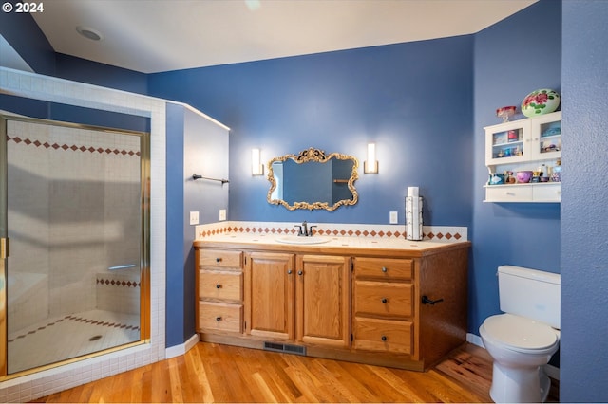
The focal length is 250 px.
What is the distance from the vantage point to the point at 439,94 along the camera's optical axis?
2287 millimetres

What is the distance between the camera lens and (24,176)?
1849 mm

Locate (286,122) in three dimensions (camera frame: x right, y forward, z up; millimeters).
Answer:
(-182, 2609, 819)

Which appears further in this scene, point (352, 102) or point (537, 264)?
point (352, 102)

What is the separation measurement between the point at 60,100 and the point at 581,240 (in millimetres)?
2689

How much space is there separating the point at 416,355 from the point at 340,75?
2.47m

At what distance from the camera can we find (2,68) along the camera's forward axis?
1509mm

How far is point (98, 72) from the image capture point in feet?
8.98

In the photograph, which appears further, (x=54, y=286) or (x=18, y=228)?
(x=54, y=286)

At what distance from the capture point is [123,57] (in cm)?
262

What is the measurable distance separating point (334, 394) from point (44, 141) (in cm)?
280

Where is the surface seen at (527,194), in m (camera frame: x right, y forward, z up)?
(1.58, 1.79, 0.05)

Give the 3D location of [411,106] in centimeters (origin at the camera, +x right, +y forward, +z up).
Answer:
(100, 234, 89)

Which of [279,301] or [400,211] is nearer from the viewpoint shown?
[279,301]

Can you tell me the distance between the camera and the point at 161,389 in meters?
1.64

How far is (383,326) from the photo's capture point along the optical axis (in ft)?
6.00

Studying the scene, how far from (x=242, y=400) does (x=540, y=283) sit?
82.7 inches

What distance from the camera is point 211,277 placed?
2.13 m

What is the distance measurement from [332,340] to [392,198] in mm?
1334

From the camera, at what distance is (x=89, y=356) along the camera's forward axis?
1.78 m

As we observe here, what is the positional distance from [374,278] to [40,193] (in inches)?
109
